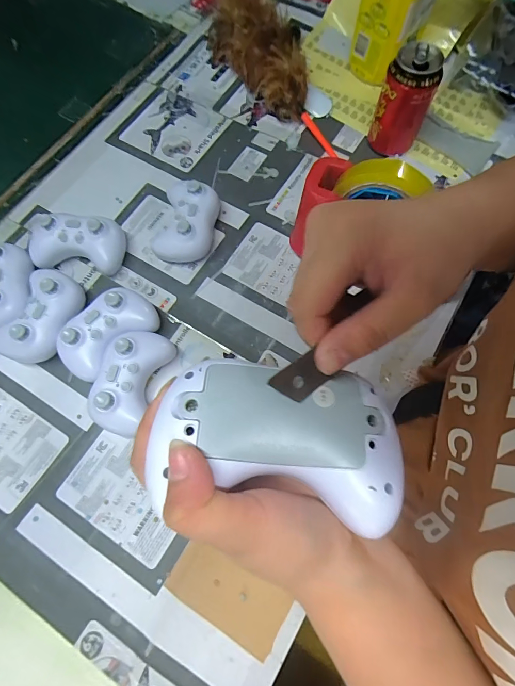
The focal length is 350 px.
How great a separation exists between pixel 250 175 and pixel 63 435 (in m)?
0.415

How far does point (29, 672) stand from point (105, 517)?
0.131 m

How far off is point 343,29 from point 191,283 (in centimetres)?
52.9

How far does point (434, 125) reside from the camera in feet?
1.695

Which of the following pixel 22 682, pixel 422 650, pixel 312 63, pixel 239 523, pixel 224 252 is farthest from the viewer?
pixel 312 63

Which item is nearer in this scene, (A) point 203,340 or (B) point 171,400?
(B) point 171,400

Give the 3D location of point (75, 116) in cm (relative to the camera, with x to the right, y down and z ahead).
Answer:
(-28.6, -35.5, 55.4)

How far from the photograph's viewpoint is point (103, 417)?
0.360 m

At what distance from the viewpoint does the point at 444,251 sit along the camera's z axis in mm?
145

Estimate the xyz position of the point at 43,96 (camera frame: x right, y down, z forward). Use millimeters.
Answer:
(-349, -402, 576)

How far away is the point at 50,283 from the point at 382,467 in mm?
387

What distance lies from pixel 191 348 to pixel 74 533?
0.727 feet

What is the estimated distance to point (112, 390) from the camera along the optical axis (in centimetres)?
36.3

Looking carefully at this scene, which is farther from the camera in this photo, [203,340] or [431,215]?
[203,340]

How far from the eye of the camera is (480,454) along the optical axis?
7.18 inches

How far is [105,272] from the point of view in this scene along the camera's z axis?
44.6cm

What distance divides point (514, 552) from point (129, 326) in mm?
372

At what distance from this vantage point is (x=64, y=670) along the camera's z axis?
31.2cm

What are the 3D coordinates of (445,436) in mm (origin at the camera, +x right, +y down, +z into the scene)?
(119, 59, 224)

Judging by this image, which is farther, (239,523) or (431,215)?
(431,215)

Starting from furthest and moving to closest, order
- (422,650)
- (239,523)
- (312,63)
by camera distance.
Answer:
1. (312,63)
2. (422,650)
3. (239,523)

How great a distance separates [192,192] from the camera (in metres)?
0.439

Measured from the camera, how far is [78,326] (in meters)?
0.386
